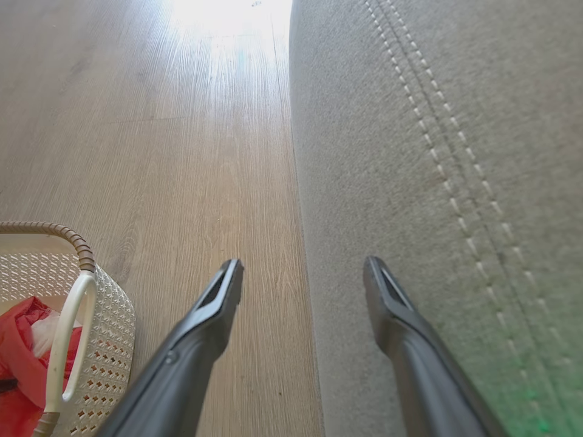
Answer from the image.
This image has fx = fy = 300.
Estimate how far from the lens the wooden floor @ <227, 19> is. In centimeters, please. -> 79.1 centimeters
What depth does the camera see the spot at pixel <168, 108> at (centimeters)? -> 61.0 centimeters
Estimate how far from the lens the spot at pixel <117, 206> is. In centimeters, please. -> 49.0 centimeters
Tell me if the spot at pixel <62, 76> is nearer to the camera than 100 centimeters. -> Yes
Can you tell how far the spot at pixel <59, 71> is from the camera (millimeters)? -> 706 millimeters
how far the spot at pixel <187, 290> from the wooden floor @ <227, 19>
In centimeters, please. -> 73.4 centimeters
